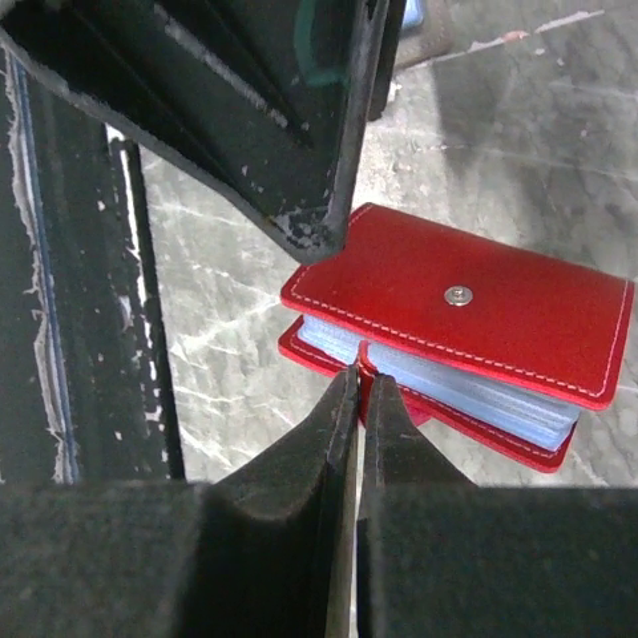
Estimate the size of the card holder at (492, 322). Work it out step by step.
Actual size: about 10.3 cm
Opposite edges: (289, 281), (616, 385)
Apparent size = sqrt((616 - 289)^2 + (385 - 281)^2) = 343 px
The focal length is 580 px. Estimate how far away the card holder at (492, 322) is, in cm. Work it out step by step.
Distance from the camera = focal length * actual size / apparent size = 580 * 10.3 / 343 = 17.4 cm
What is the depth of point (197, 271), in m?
0.277
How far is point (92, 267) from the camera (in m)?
0.297
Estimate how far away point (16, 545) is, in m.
0.031
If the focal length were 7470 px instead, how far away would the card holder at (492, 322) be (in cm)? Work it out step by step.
Distance from the camera = focal length * actual size / apparent size = 7470 * 10.3 / 343 = 224.3 cm
